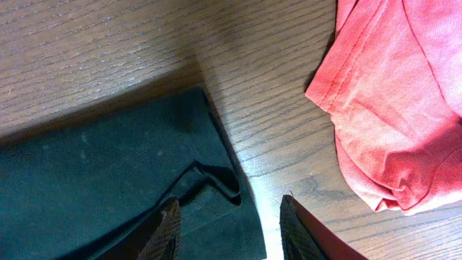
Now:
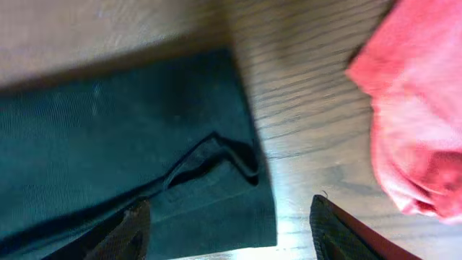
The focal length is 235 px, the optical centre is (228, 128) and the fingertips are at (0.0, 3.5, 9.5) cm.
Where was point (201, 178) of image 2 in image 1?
[188, 204]
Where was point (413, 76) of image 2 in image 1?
[360, 94]
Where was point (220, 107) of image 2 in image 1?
[198, 139]
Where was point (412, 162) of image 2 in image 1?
[373, 166]
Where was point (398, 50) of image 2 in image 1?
[343, 74]
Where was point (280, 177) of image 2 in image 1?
[261, 193]
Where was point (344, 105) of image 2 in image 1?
[308, 122]
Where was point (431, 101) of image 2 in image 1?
[378, 112]
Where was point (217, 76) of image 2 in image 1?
[193, 112]
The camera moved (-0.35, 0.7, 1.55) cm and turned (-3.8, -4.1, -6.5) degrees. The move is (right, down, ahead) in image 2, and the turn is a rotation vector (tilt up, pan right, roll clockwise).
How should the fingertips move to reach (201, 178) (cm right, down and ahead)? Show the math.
Match in image 1: (188, 204)
Lens distortion: small
Corrected for the turn = (188, 204) rotated by (3.8, 4.1, 6.5) degrees = (198, 183)
Shift in y = 183 - 178 = 5 px, too small to triangulate
Depth by eye ≈ 16.4 cm
Right of the camera = (x - centre x) · depth / focal length = (201 - 228) · 16.4 / 235 = -1.9 cm
Down from the camera = (y - centre y) · depth / focal length = (178 - 128) · 16.4 / 235 = 3.5 cm
From the fingertips = (right, down, depth) - fingertips = (-1.9, 3.5, 16.4) - (0.0, 3.5, 9.5) = (-1.9, 0.0, 6.9) cm
Is that point where the fingertips would close? no
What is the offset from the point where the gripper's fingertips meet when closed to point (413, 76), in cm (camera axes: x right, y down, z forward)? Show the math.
Match in image 1: (360, 94)
Lens distortion: small
Corrected for the turn = (360, 94) rotated by (3.8, 4.1, 6.5) degrees = (389, 93)
Shift in x = 389 - 413 = -24 px
Pixels from centre = 389 - 228 = 161 px
Depth = (focal length · move right - pixels from centre · move ahead) / shift = (235 · (-0.35) - 161 · 1.55) / (-24) = (-82.25 - 249.55) / (-24) = -331.8 / (-24) = 13.8 cm
Right of the camera = (x - centre x) · depth / focal length = (413 - 228) · 13.8 / 235 = 10.9 cm
Down from the camera = (y - centre y) · depth / focal length = (76 - 128) · 13.8 / 235 = -3.1 cm
From the fingertips = (right, down, depth) - fingertips = (10.9, -3.1, 13.8) - (0.0, 3.5, 9.5) = (10.9, -6.6, 4.3) cm
Is that point where the fingertips would close? no
